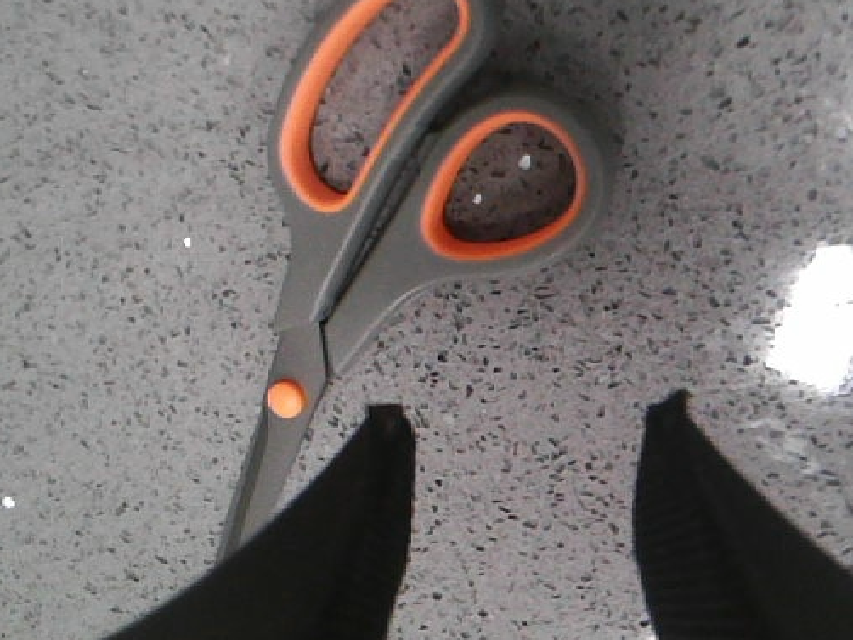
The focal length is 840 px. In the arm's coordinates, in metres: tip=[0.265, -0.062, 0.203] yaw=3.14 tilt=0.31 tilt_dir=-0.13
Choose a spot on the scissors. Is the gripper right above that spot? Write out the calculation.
Scissors: at (378, 240)
Going straight down, the gripper lands at: (633, 267)
Error right in the picture ≈ -0.061 m
Error up in the picture ≈ 0.001 m
Picture right, in the arm's axes = (cos(yaw), sin(yaw)) = (cos(3.14), sin(3.14)) = (-1.000, 0.002)
Picture up, in the arm's axes = (-sin(yaw), cos(yaw)) = (-0.002, -1.000)
Move = error right * picture right + error up * picture up = -0.061 * (-1.000, 0.002) + 0.001 * (-0.002, -1.000) = (0.061, -0.001) m
Goal = tip + move = (0.265, -0.062) + (0.061, -0.001) = (0.326, -0.063) m
Length of the move = sqrt(0.061^2 + (-0.001)^2) = 0.061 m
Lined up (within 0.02 m)? 0.061 >= 0.02, so no
